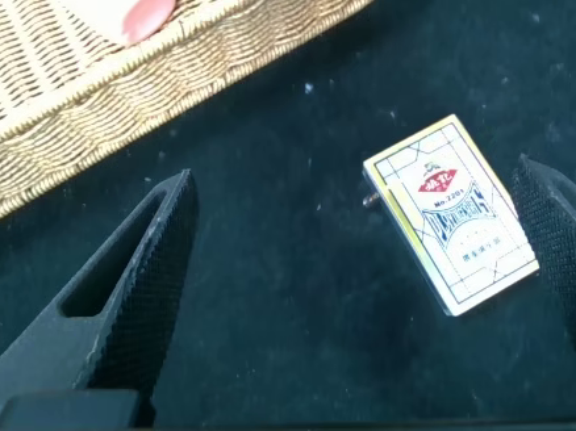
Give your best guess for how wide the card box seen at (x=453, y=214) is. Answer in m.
0.061 meters

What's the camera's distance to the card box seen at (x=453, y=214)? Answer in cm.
23.2 centimeters

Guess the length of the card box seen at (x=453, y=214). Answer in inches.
3.8 inches

